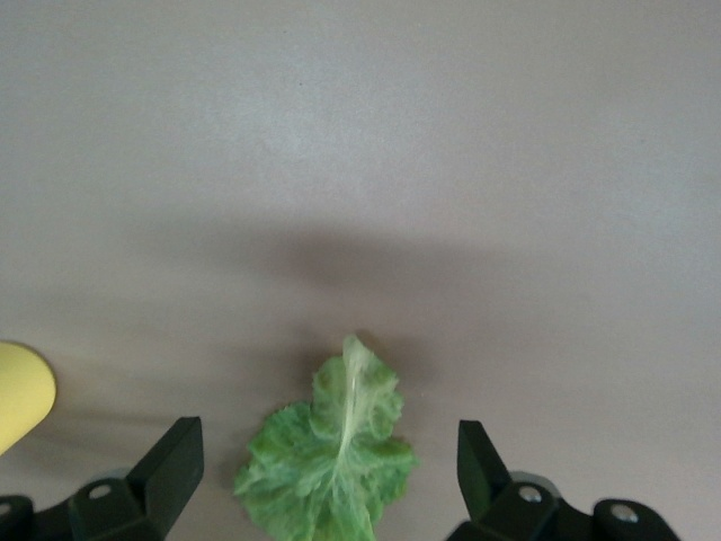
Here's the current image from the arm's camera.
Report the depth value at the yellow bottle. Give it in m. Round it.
about 0.26 m
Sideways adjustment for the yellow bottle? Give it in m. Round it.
0.19 m to the left
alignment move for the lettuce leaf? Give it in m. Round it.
0.01 m to the left; 0.09 m down
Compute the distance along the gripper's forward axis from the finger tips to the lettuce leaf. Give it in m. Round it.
about 0.12 m
